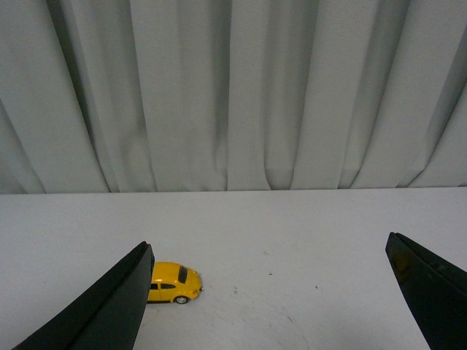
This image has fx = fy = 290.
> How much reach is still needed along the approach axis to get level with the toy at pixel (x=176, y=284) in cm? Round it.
approximately 15 cm
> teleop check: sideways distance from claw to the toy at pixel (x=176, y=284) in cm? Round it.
left: 7 cm
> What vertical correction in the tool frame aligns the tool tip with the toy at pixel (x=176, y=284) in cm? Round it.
down: 20 cm
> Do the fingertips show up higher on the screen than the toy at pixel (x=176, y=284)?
yes
